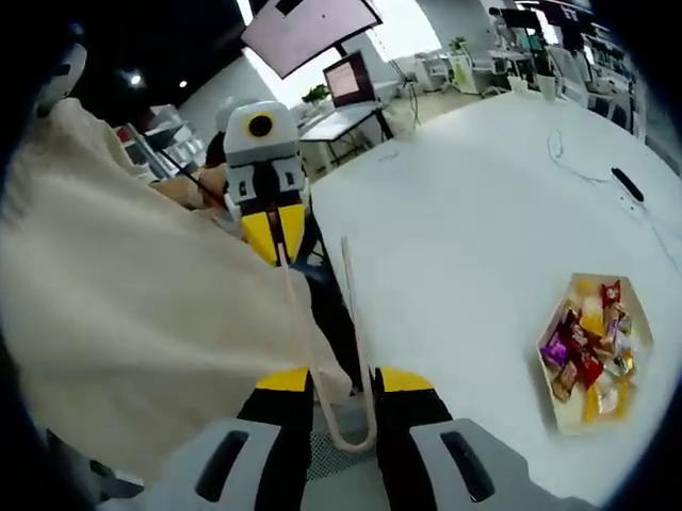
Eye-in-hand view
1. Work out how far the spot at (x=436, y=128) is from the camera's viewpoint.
67.2 centimetres
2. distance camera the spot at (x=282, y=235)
17.8 centimetres
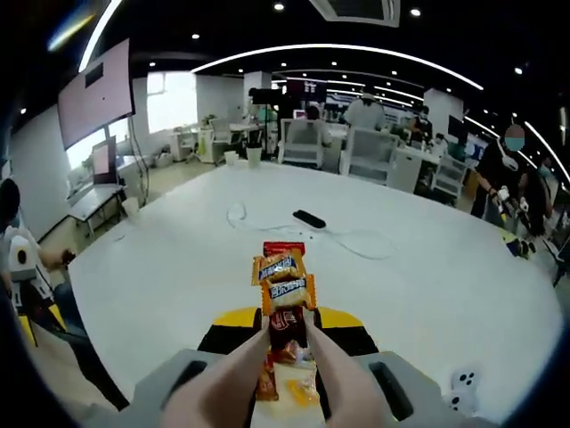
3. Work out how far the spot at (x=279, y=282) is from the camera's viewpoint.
13.3 centimetres
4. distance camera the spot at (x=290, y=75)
492.8 centimetres
